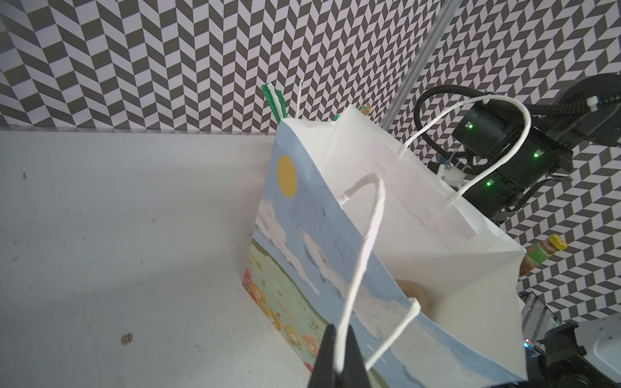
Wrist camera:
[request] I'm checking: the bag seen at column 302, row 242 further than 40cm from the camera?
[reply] No.
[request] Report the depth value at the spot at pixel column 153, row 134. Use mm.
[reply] ~457mm.
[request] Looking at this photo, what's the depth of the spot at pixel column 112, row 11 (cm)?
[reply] ~34.0cm.
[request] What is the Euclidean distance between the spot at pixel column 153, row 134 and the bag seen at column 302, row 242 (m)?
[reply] ~0.480m.
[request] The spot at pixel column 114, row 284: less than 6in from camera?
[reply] No.
